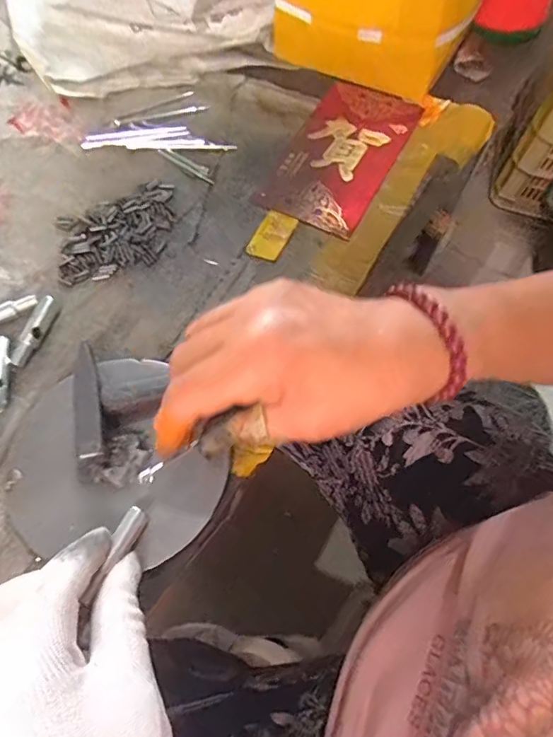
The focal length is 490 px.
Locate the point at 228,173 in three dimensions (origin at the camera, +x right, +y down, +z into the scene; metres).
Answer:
(-0.040, -0.161, 0.405)

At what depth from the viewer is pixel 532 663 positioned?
229 millimetres

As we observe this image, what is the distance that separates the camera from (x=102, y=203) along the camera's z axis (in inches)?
15.22

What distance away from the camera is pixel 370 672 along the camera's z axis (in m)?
0.358

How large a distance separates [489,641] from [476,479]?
0.186 metres

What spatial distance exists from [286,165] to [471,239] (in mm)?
833

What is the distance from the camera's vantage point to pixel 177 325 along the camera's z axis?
1.110 feet

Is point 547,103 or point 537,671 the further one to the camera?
point 547,103

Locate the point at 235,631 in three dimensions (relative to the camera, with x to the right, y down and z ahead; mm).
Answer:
(-66, 425, 790)

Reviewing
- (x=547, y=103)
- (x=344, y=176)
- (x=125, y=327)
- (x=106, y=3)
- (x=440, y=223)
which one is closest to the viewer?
(x=125, y=327)

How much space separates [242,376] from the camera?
22.0cm

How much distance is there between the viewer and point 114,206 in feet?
1.251

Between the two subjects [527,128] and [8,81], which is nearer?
[8,81]

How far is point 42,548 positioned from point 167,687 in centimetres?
20.2

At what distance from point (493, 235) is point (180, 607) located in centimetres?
101.3

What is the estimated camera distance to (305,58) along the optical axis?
1.511 feet

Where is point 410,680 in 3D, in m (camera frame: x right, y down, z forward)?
(0.093, 0.215, 0.338)

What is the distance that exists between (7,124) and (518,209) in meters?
1.092

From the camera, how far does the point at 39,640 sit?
7.68 inches

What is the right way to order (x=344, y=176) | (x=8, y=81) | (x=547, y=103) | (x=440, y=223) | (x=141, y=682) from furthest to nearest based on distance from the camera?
1. (x=547, y=103)
2. (x=440, y=223)
3. (x=8, y=81)
4. (x=344, y=176)
5. (x=141, y=682)

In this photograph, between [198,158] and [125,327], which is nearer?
[125,327]

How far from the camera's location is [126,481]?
28.1cm

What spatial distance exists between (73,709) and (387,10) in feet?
1.582
